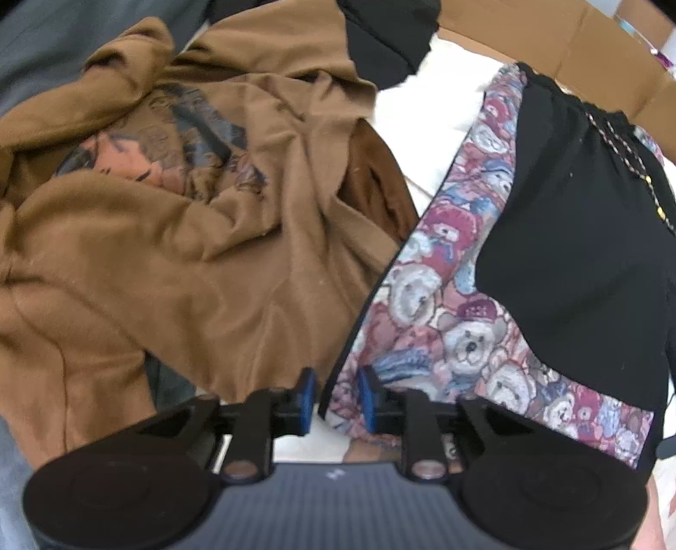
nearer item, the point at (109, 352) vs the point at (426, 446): The point at (426, 446)
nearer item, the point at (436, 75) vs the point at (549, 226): The point at (549, 226)
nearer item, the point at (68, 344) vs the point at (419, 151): The point at (68, 344)
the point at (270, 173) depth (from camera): 20.7 centimeters
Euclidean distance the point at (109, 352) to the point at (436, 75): 41.1 centimeters
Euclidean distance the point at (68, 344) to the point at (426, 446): 16.5 centimeters
